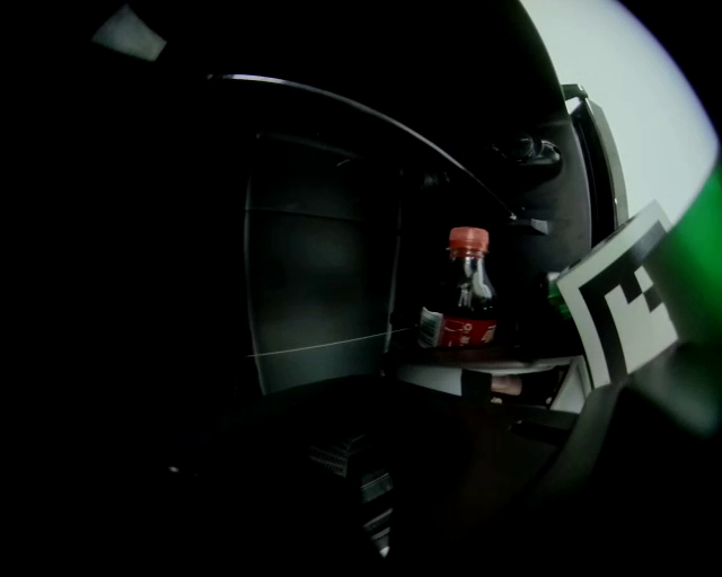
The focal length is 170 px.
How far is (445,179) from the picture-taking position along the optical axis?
203 millimetres
